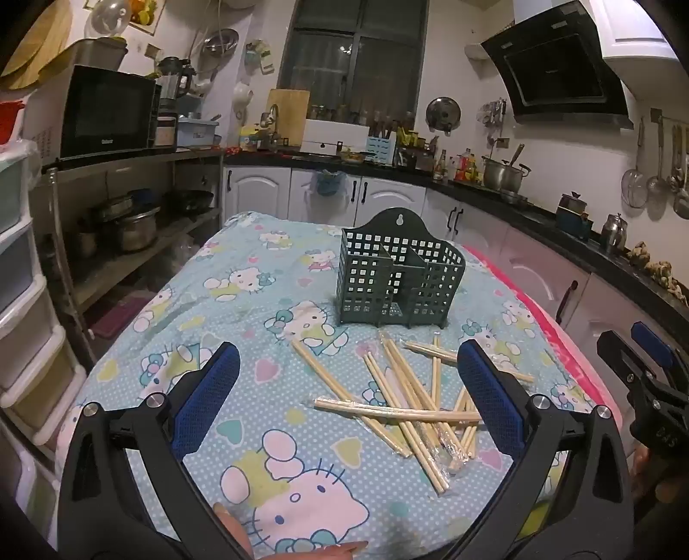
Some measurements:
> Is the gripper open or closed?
The gripper is open, with its blue-padded jaws spread apart.
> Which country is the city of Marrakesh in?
Morocco
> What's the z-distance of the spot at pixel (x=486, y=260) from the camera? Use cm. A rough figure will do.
75 centimeters
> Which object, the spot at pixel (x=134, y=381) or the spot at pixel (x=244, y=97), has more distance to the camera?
The spot at pixel (x=244, y=97)
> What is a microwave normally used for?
It is used for heating or cooking food quickly.
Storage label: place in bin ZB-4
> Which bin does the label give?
Bin ZB-4
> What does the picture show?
A robot or hand-held gripper reaches over a kitchen table with a cartoon-print cover, where a dark green slotted basket stands behind a loose pile of wrapped chopsticks.
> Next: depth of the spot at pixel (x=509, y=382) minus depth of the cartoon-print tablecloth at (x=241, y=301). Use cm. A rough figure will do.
-31 centimeters
